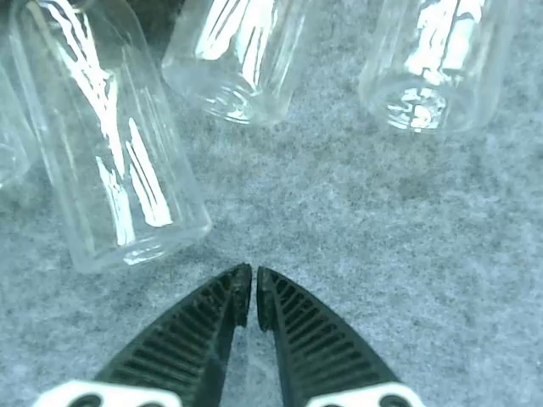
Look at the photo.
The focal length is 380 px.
Q1. Need depth of pixel 233,262 from the camera.
A1. The camera is separated from pixel 233,262 by 13.7 cm.

Q2. Looking at this photo, what's the depth of pixel 432,114?
A2. Pixel 432,114 sits 14.2 cm from the camera.

Q3. nearer the camera? pixel 377,38 or pixel 237,298
A3. In the depth comparison of pixel 377,38 and pixel 237,298, the closer one is pixel 237,298.

Q4. how far is pixel 233,262 from pixel 377,38 in real life
A4. The direct distance between pixel 377,38 and pixel 233,262 works out to 10.1 cm.

Q5. Work out which of pixel 355,393 and pixel 354,28 is closer to the camera.
A5. When pixel 355,393 and pixel 354,28 are compared by distance to the camera, the closer is pixel 355,393.

Q6. Please tell me the depth of pixel 158,192 as seen from the camera.
A6. Looking through the camera, pixel 158,192 is about 14.2 cm away.

Q7. Calculate the distance from pixel 158,192 to pixel 432,114.
A7. In the real scene, pixel 158,192 and pixel 432,114 are separated by 10.6 cm, point to point.

Q8. Pixel 354,28 to pixel 237,298, how far?
A8. The direct distance between pixel 354,28 and pixel 237,298 works out to 11.0 cm.

